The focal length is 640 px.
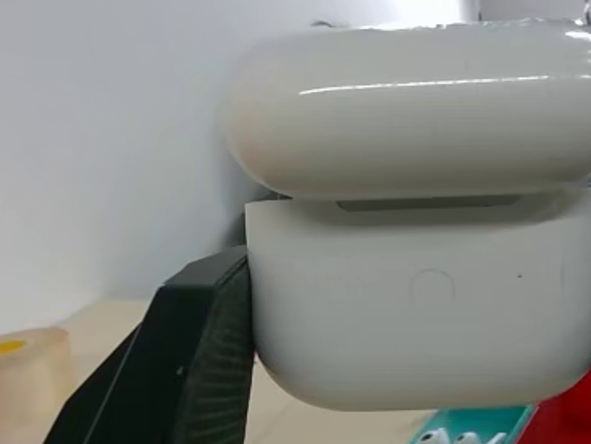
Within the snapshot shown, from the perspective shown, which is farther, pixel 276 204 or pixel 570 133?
pixel 276 204

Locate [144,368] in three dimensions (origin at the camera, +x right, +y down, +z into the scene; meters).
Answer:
(-0.016, 0.015, 0.068)

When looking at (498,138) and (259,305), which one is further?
(259,305)

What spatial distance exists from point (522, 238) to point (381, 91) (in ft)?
0.090

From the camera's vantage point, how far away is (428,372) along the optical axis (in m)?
0.084

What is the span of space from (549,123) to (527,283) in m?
0.022

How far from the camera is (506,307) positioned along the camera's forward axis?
0.081m

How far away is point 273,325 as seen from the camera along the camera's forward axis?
0.295 feet

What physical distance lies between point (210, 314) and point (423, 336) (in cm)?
2.8

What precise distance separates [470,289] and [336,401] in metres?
0.024

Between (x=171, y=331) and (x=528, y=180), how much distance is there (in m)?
0.045

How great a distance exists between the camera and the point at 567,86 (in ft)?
0.228

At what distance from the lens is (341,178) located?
7.8 centimetres

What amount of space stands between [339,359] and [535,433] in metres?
0.243

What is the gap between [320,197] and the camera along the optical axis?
8.3cm

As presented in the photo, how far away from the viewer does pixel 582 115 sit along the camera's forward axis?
0.070 meters

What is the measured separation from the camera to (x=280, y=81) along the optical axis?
0.077m

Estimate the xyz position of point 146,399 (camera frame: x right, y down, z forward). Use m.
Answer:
(-0.015, 0.018, 0.065)

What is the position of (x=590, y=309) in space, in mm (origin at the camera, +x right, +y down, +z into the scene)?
(39, 12, 81)

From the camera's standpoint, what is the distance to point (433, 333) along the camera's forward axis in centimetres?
8.3
